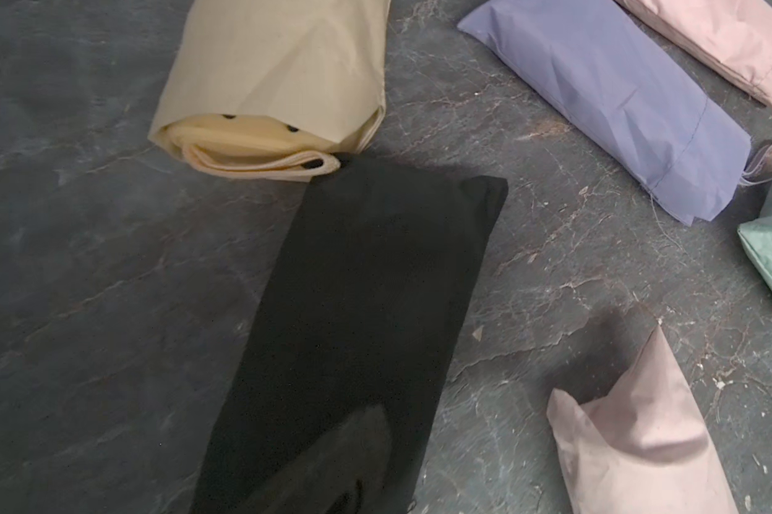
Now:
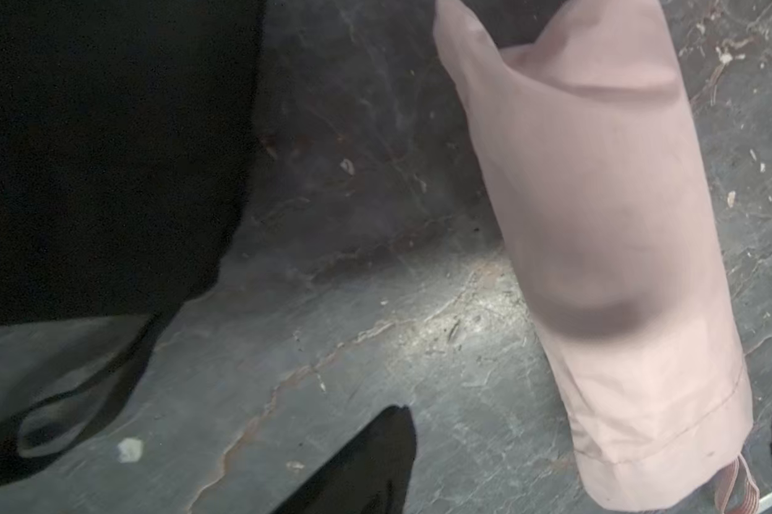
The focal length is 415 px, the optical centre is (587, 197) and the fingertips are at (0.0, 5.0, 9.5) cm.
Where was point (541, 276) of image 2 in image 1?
out of view
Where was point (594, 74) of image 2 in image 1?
[656, 437]
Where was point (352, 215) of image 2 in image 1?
out of view
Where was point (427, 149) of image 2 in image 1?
[519, 493]
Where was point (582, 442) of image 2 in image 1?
out of view
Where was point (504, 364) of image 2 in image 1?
out of view
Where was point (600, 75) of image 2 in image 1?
[660, 437]
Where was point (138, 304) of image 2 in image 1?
out of view
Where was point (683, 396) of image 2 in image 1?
out of view
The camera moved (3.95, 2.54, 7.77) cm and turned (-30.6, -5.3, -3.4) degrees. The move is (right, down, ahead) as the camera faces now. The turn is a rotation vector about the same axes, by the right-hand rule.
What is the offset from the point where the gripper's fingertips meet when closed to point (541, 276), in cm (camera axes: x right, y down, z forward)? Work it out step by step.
In image 1: out of view, so can't triangulate
Depth ≈ 11.5 cm
Right of the camera ≈ -1.3 cm
Down from the camera ≈ 2.0 cm
From the fingertips = (right, down, depth) - fingertips = (-1.3, 2.0, 11.5) - (0.0, 5.0, 9.5) = (-1.3, -3.0, 2.0) cm
Between the fingers? no
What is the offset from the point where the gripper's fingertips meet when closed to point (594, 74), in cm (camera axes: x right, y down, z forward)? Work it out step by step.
In image 1: (656, 437)
Lens distortion: small, but non-square pixels can throw off triangulation
Depth ≈ 10.8 cm
Right of the camera ≈ 0.2 cm
Down from the camera ≈ -3.0 cm
From the fingertips = (right, down, depth) - fingertips = (0.2, -3.0, 10.8) - (0.0, 5.0, 9.5) = (0.2, -8.0, 1.3) cm
Between the fingers? no
